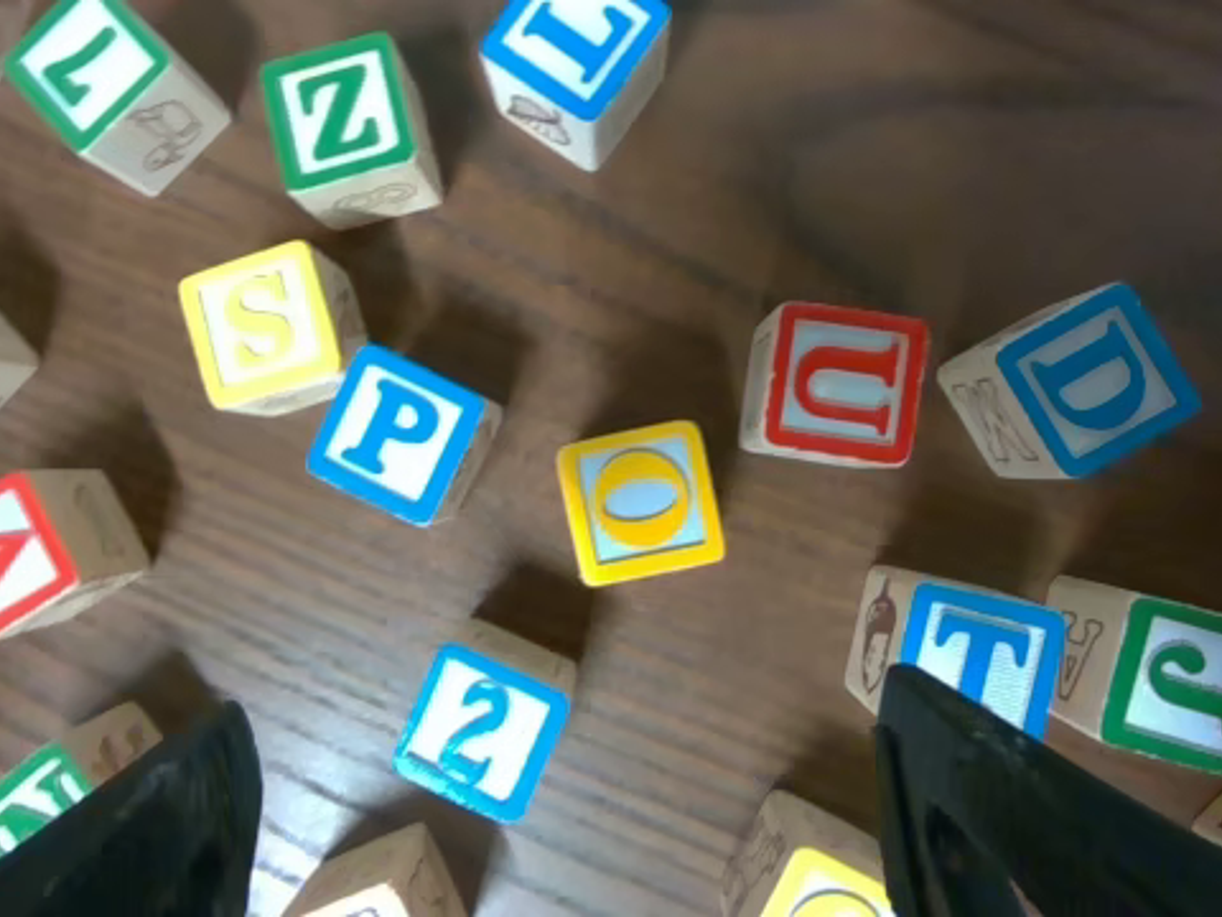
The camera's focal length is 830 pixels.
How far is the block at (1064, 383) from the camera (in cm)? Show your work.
Actual span: about 3.2 cm
Opposite edges: (1028, 318), (1109, 462)
Span in pixels = sqrt((1109 - 1028)^2 + (462 - 318)^2) = 165 px
Depth = focal length * actual span / span in pixels = 830 * 3.2 / 165 = 16.1 cm
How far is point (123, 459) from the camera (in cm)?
21.0
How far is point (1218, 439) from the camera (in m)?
0.19
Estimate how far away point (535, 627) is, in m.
0.20
